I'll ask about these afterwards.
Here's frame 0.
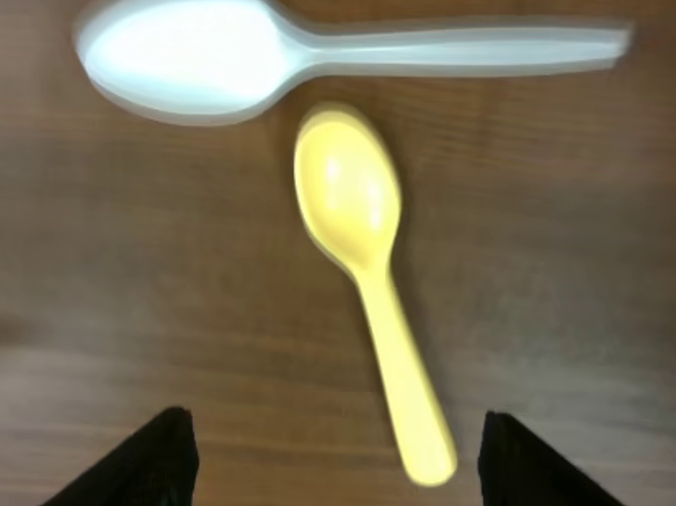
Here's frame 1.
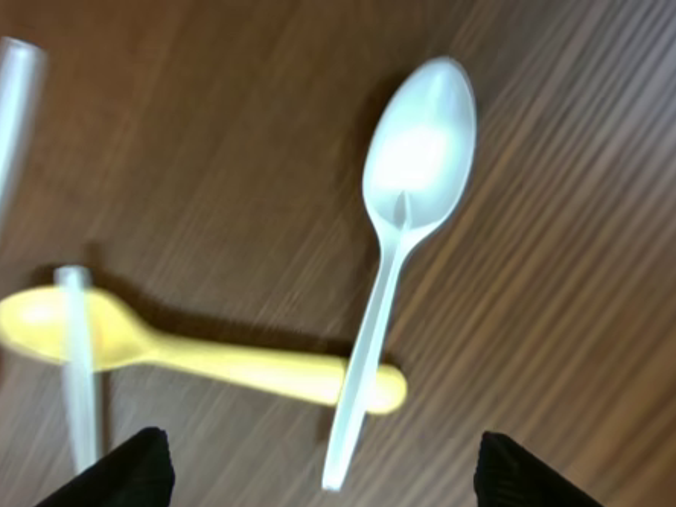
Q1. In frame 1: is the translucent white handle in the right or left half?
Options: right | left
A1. left

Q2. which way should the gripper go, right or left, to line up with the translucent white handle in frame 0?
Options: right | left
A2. right

